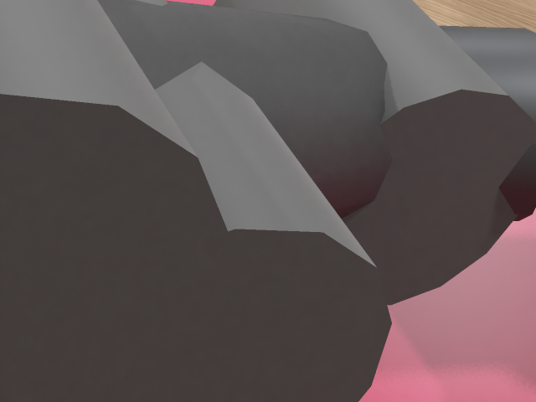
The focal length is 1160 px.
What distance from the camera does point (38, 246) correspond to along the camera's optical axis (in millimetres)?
226

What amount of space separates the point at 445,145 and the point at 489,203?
0.044 meters

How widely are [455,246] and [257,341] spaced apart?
0.203 meters

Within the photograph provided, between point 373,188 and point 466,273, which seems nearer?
point 373,188

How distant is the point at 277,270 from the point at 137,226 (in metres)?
0.040

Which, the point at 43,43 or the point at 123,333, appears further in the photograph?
the point at 123,333

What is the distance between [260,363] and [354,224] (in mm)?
154

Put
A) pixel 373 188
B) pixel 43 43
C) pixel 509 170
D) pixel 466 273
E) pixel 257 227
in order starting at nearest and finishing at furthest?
pixel 43 43 < pixel 257 227 < pixel 373 188 < pixel 509 170 < pixel 466 273

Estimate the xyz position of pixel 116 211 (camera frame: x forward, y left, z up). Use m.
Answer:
(0.229, 0.030, -0.002)

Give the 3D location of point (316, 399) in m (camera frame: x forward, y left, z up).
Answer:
(0.299, -0.013, -0.051)

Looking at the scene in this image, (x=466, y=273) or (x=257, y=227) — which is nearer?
(x=257, y=227)

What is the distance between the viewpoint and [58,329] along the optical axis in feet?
0.795

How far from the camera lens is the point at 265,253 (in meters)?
0.255

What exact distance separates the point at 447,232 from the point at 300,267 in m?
0.200

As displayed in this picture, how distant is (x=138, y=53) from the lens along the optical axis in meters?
0.283

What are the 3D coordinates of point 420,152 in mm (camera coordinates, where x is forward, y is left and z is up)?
(417, -54, 17)

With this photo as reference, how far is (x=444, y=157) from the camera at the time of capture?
42.4 cm

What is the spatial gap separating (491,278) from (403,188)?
0.553 feet

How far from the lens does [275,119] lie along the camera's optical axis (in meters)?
0.333

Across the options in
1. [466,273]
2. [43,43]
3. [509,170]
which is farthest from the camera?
[466,273]

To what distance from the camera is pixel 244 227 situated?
0.248 metres

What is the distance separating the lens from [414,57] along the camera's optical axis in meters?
0.419

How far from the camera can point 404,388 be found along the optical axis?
527 millimetres
